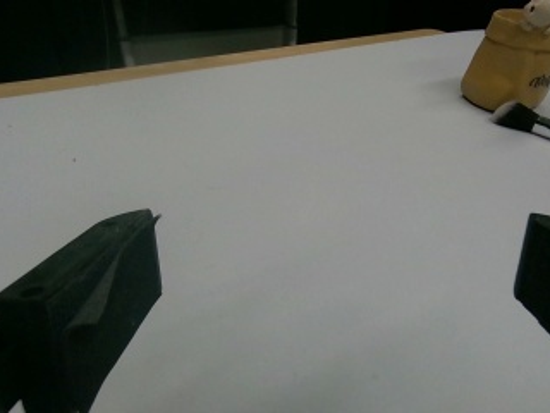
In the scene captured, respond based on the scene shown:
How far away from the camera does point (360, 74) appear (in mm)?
427

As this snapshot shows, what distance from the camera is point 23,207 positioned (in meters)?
0.23

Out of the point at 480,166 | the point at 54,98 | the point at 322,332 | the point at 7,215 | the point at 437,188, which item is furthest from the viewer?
the point at 54,98

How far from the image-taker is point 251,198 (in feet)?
0.79

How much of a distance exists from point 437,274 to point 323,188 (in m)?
0.09

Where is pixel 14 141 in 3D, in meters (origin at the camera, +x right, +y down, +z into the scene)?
(-0.193, -0.048, 0.290)

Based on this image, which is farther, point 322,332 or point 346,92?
point 346,92

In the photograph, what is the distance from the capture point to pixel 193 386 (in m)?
0.15

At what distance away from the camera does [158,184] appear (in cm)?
25.2

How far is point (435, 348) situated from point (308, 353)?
5.7 centimetres

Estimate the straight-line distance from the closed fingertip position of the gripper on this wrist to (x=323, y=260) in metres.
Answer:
0.09

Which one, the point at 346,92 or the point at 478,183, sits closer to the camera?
the point at 478,183

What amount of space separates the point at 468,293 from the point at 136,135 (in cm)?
26.0

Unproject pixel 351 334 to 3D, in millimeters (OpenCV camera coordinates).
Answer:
(35, 58, 166)

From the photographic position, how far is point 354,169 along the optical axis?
27.0cm

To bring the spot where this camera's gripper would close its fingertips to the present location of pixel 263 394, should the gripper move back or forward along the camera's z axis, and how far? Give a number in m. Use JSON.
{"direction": "forward", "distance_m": 0.033}

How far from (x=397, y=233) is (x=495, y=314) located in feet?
0.22

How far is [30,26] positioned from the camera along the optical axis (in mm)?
1407

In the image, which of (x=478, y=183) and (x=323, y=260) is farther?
(x=478, y=183)

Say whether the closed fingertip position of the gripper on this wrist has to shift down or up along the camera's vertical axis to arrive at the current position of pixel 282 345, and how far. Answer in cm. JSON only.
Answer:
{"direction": "down", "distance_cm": 5.2}

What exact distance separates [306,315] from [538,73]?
0.32m

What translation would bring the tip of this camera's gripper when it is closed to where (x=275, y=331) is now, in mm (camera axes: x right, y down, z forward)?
(-17, 48, 55)

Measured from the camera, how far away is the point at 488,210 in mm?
235

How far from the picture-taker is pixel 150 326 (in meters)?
0.17

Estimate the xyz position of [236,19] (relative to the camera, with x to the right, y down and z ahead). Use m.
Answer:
(-0.177, -0.869, 1.750)

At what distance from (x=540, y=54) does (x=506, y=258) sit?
22.0 cm

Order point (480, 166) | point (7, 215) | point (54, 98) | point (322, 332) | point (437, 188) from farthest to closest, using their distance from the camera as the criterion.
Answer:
point (54, 98) → point (480, 166) → point (437, 188) → point (7, 215) → point (322, 332)
